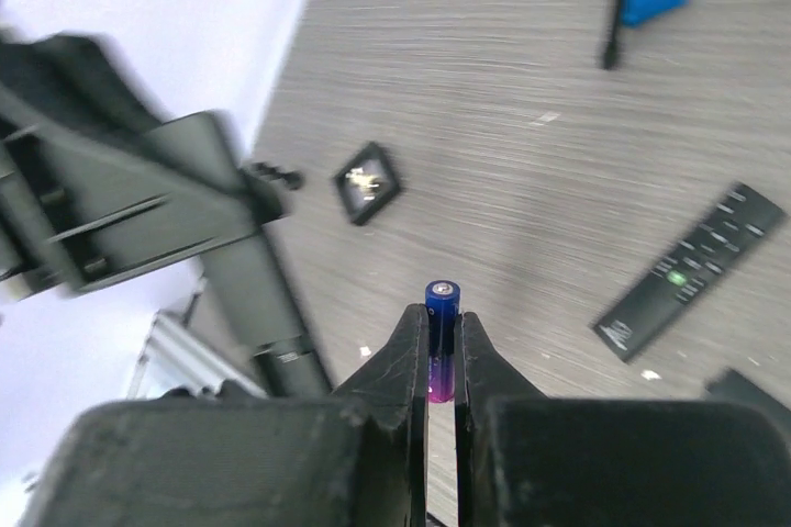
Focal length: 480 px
**How much is the width of the slim black remote control seen at (x=744, y=216)?**
The breadth of the slim black remote control seen at (x=744, y=216) is about 36 millimeters.

**The slim black remote control seen at (x=744, y=216), length end to end?**
The longest measurement of the slim black remote control seen at (x=744, y=216) is around 149 millimeters.

**Which lies at a shorter distance from the camera: the slim black remote control seen at (x=744, y=216) or the purple battery seen at (x=443, y=291)?**
Of the purple battery seen at (x=443, y=291) and the slim black remote control seen at (x=744, y=216), the one nearer the lens is the purple battery.

